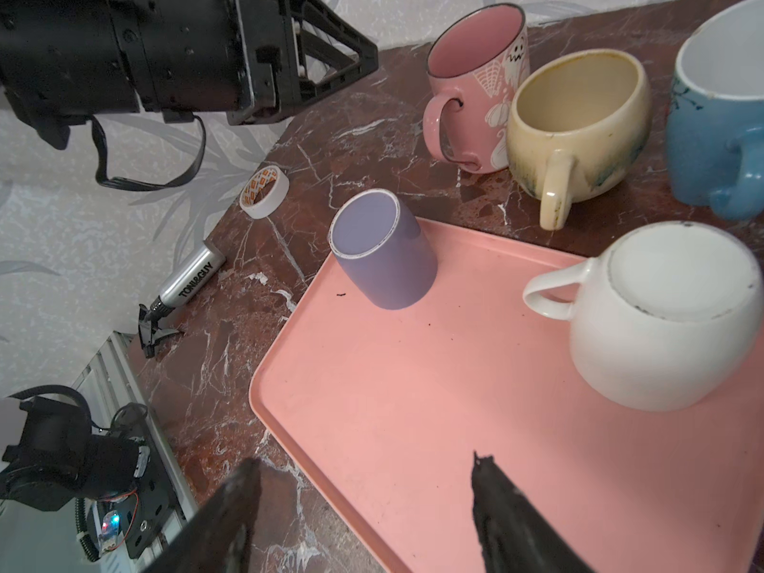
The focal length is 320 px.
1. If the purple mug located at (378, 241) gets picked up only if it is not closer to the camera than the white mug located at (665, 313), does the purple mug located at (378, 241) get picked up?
Yes.
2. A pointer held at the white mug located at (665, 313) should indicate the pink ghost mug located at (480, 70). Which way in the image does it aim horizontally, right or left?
Left.
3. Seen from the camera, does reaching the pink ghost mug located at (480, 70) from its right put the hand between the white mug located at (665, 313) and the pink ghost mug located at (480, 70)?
Yes.
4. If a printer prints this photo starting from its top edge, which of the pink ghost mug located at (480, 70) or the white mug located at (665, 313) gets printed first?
The pink ghost mug.
